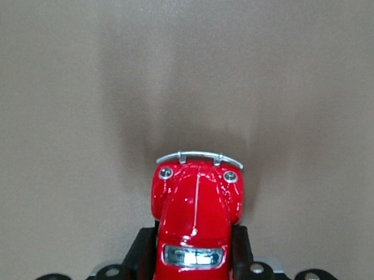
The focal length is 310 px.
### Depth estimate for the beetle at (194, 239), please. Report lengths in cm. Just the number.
13.2

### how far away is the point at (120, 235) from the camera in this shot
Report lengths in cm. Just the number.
17.2

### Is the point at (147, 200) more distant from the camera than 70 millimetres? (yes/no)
Yes

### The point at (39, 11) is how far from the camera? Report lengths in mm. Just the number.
151

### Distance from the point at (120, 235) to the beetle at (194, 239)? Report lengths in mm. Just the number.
57

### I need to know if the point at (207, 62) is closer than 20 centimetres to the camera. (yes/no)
Yes

